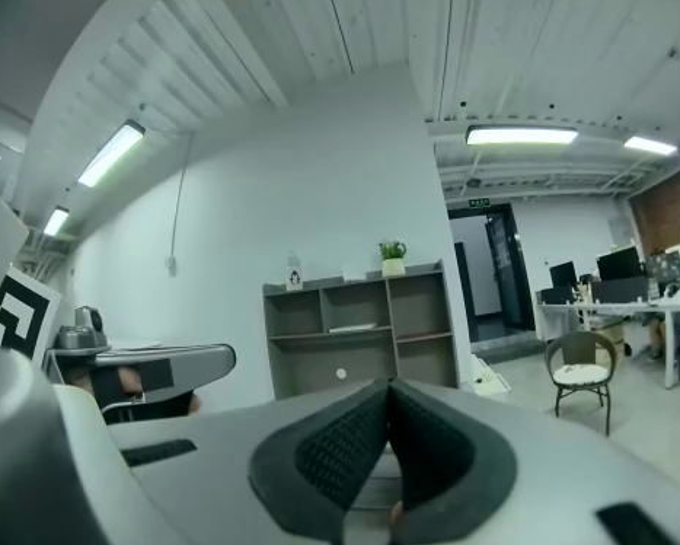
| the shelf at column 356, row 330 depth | 93.3 cm |
